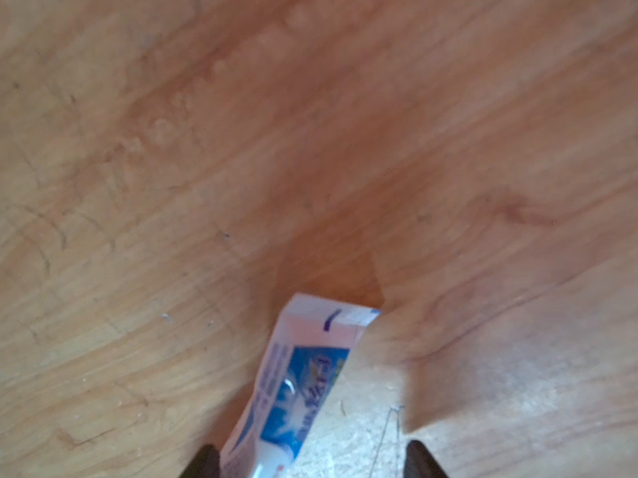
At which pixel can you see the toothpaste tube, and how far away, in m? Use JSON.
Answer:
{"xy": [300, 384], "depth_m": 0.084}

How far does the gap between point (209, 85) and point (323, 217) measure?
0.139 ft

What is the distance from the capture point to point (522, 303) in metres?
0.089

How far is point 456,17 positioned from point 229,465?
11.4 centimetres

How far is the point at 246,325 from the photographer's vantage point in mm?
104

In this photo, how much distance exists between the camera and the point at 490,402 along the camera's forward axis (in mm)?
95

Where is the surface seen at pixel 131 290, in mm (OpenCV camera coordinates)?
(-57, 15, 109)

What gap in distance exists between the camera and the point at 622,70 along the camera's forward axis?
77 millimetres

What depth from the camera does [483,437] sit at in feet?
0.320

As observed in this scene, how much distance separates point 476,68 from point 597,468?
10.1cm

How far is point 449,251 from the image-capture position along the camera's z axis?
9.0cm

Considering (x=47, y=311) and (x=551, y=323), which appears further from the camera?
(x=47, y=311)

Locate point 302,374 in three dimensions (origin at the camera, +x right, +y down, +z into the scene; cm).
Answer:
(-0.4, 3.0, 8.4)

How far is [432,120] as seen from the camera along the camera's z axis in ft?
0.279

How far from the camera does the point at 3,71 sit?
0.335 feet

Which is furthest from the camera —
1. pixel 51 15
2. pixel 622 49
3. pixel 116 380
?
pixel 116 380
